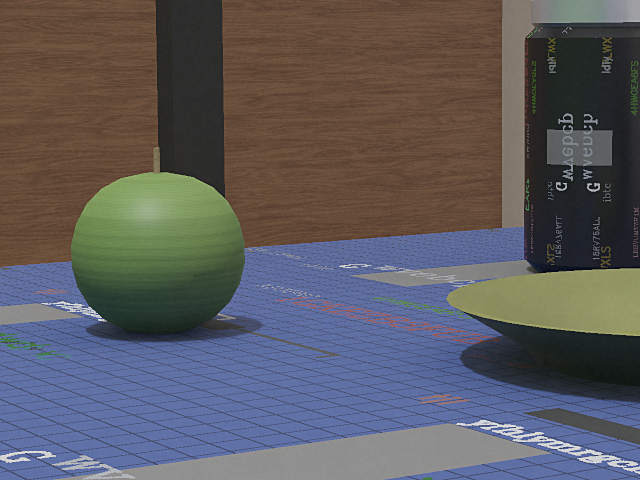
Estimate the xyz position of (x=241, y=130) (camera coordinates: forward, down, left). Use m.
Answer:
(4.598, -0.267, 0.191)

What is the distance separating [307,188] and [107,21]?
718 millimetres

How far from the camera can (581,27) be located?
0.888 meters

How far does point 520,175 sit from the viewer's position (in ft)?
16.791

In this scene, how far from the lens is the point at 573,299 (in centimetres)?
72.9

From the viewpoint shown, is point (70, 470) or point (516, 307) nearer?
point (70, 470)

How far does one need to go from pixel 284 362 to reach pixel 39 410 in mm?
112

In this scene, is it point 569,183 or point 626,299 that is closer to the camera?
point 626,299

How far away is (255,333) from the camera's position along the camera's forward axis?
743 millimetres

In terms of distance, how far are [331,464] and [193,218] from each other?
8.63 inches

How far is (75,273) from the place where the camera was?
735 millimetres

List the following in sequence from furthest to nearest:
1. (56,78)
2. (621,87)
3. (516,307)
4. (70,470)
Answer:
(56,78), (621,87), (516,307), (70,470)

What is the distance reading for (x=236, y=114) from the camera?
4.585m

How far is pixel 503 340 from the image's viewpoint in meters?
0.721

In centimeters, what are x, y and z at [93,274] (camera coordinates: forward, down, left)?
(72.1, 1.3, 8.7)

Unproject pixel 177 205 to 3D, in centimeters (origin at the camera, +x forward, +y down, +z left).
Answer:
(71.9, -1.3, 5.4)

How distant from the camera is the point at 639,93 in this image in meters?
0.886

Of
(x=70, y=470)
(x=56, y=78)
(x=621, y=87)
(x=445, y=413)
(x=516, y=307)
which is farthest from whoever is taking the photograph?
(x=56, y=78)

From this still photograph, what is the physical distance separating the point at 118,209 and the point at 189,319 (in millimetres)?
51

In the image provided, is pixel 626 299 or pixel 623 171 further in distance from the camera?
pixel 623 171

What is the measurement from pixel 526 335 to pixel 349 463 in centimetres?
12.5

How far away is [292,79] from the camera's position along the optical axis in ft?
15.373

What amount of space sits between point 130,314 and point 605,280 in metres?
0.186
